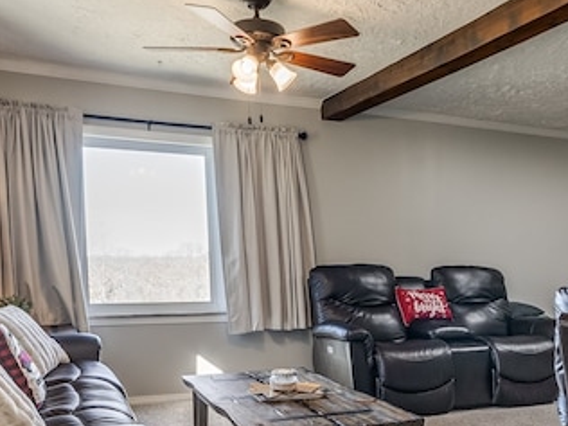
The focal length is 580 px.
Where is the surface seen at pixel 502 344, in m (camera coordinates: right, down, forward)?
(1.61, 0.97, 4.10)

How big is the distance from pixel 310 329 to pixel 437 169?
2013 mm

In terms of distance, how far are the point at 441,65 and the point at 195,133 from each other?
2.03m

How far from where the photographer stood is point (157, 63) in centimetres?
432

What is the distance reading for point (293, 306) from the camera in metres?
4.77

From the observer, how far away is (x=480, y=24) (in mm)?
3387

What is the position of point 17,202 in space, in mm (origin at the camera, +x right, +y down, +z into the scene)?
(-1801, -56, 4161)

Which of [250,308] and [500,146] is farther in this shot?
[500,146]

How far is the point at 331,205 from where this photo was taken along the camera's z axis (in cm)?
517

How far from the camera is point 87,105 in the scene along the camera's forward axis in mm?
4538

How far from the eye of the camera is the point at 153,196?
190 inches

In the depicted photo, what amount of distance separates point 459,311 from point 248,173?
84.0 inches

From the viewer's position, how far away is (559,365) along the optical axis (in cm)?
203

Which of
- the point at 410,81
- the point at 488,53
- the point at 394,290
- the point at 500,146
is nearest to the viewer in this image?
the point at 488,53

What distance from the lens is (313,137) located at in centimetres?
516

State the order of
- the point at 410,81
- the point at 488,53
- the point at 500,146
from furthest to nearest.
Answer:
the point at 500,146, the point at 410,81, the point at 488,53

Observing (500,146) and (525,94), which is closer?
(525,94)

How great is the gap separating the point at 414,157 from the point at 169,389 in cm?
301

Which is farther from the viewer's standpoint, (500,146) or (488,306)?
(500,146)

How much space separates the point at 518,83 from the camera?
4.54 metres

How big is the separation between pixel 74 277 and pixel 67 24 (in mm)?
1663

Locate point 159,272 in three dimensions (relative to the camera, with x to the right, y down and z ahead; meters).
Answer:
(-0.98, 0.49, 4.74)

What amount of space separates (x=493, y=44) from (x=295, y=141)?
6.60 feet
